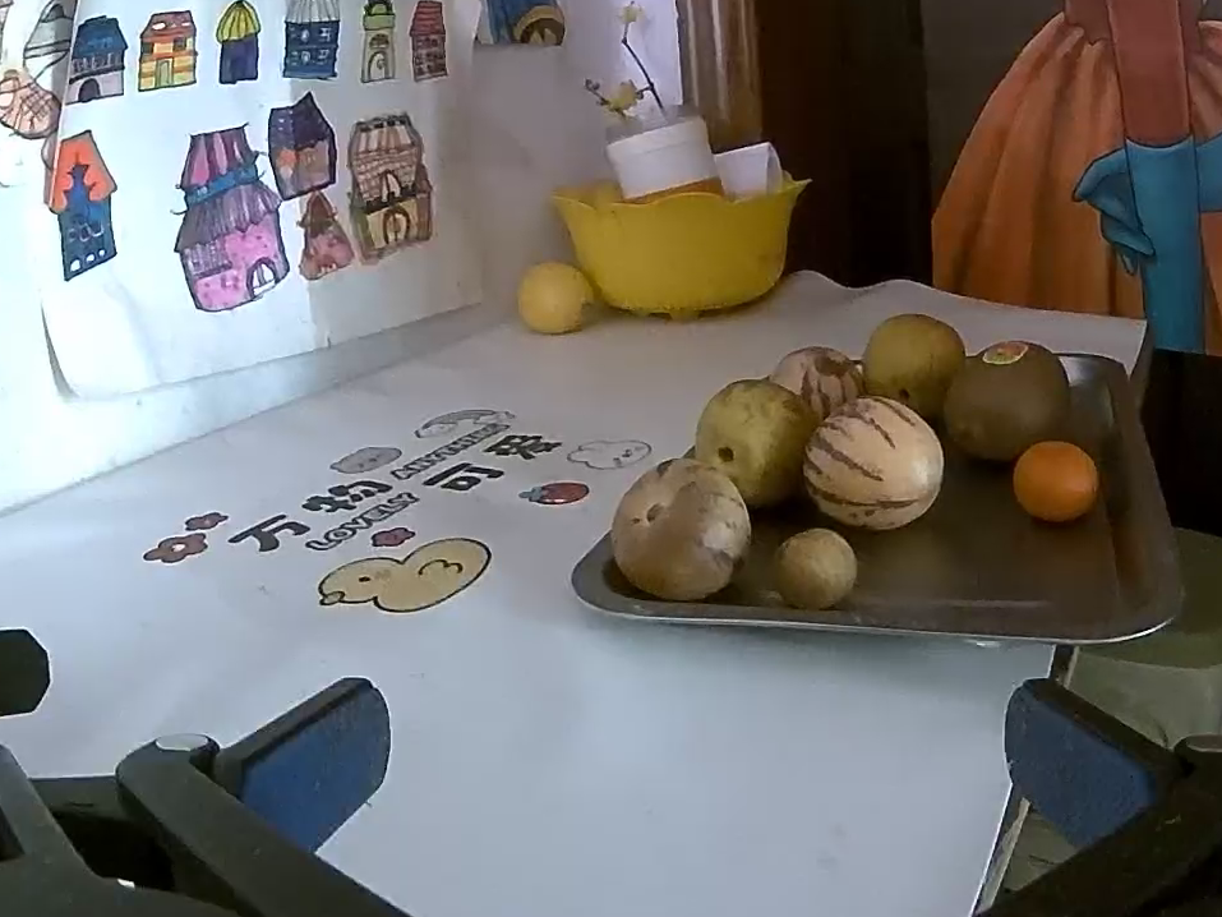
Question: Which direction, right or left, is a sideways-moving arm going if it passes over the striped melon at column 874, row 462 before the brown round fruit at column 682, row 531?
Answer: Left

Question: Scanning the photo from its right edge to its left, does the centre come before or after the striped melon at column 874, row 462?
Answer: After

Question: If the sticker at column 1005, row 355 is to end up where the green fruit at column 757, row 439 is now, must it go left or right in the camera view?
Answer: Left

